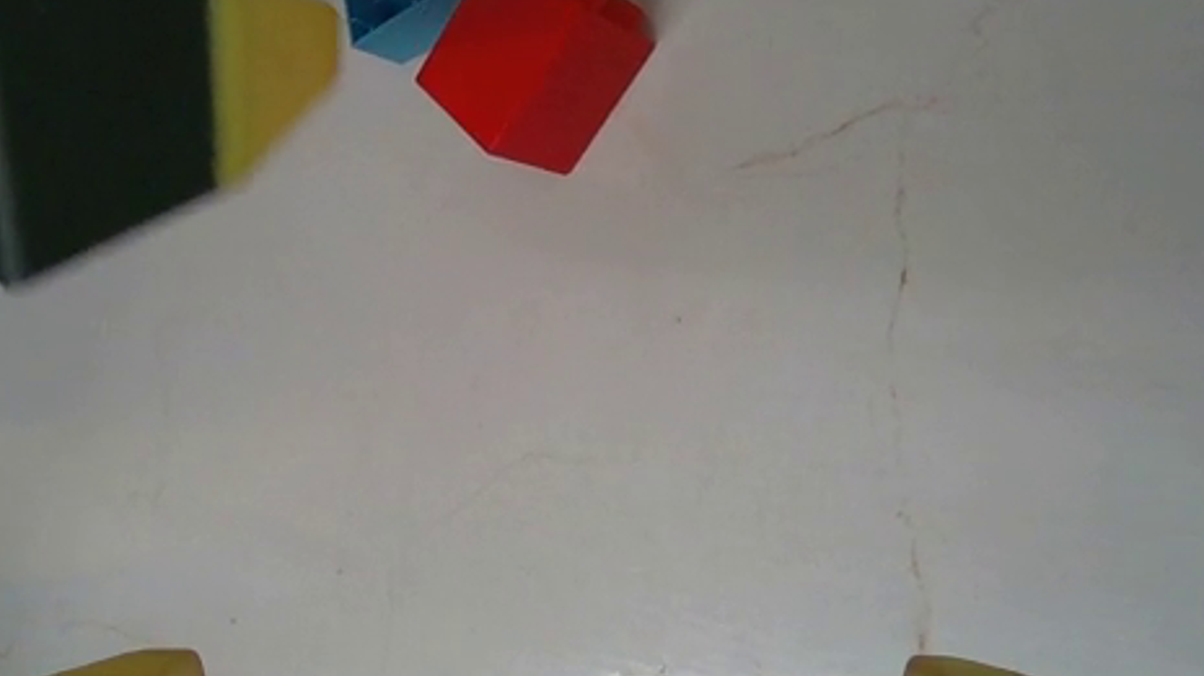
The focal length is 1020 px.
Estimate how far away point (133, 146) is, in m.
0.154
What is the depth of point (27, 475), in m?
0.412
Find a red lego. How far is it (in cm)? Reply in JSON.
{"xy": [539, 53], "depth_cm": 22.1}
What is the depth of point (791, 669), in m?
0.215
